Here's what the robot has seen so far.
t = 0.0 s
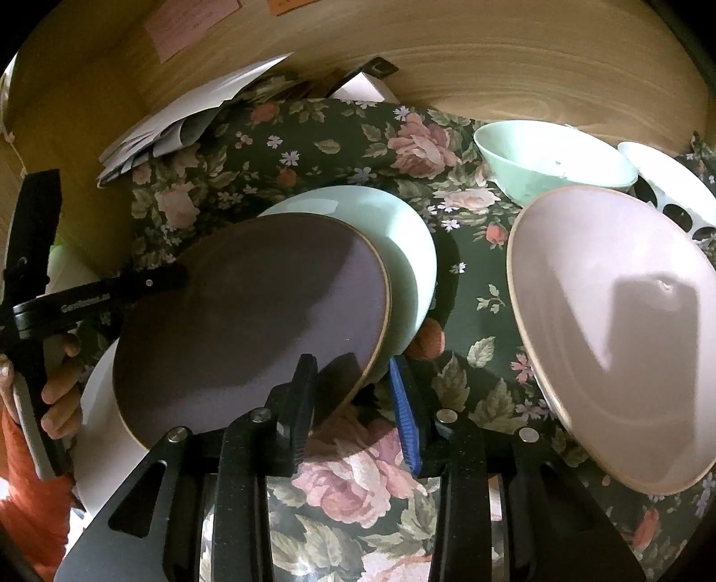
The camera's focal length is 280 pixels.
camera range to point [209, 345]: 17 cm
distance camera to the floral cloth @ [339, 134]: 19 cm
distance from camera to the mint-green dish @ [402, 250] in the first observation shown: 18 cm
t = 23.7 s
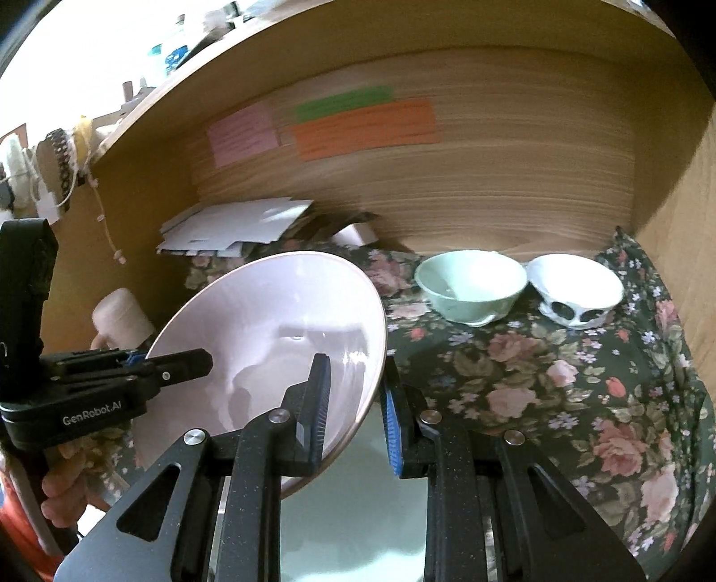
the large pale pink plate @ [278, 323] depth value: 19 cm
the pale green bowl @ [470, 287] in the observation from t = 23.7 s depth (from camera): 37 cm
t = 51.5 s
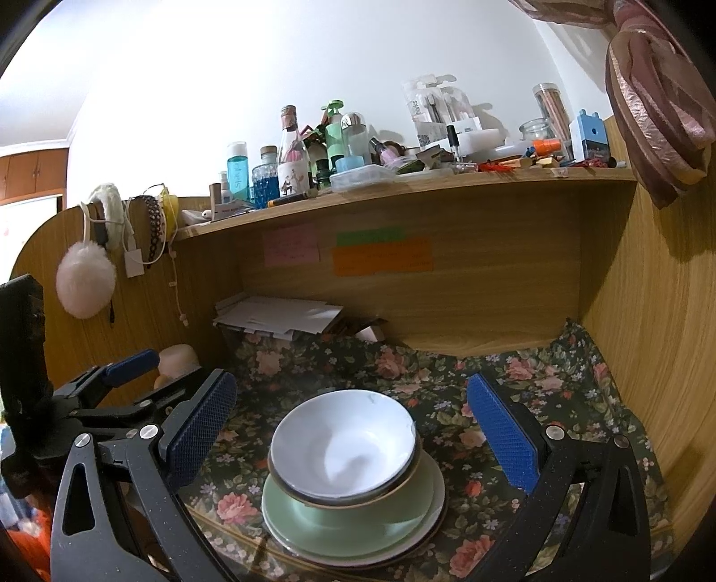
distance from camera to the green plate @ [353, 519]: 21 cm
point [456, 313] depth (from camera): 53 cm
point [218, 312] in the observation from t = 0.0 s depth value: 18 cm
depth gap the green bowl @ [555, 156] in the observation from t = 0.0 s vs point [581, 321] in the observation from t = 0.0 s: 8 cm
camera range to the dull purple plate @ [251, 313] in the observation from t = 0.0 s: 18 cm
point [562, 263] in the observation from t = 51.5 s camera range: 42 cm
